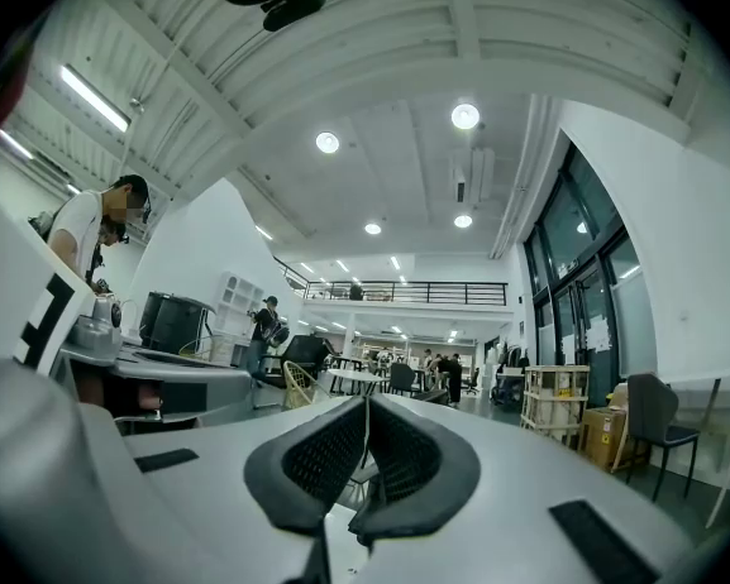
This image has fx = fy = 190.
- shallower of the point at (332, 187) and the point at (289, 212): the point at (332, 187)
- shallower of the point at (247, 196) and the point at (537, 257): the point at (537, 257)
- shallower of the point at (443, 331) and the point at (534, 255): the point at (534, 255)
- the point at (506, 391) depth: 3.22 m
